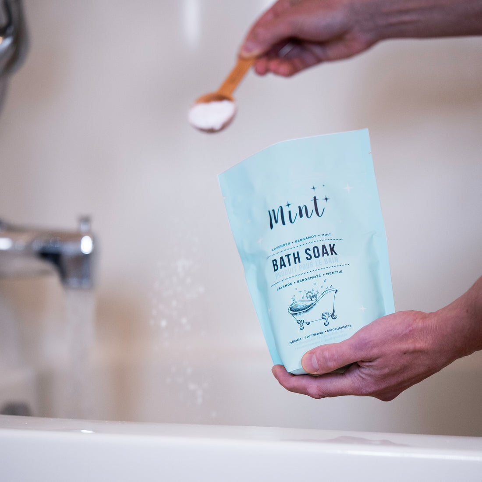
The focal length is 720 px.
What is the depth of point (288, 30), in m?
0.86
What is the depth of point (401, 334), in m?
0.59
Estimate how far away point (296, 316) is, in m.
0.58
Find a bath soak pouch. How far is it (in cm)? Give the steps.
Pixel: (309, 241)
Edge pixels: (303, 139), (303, 372)
Size in pixels = 372 - 139 = 233 px
Actual size ~ 19.2 cm
Depth = focal length * actual size / size in pixels = 720 * 19.2 / 233 = 59.3 cm
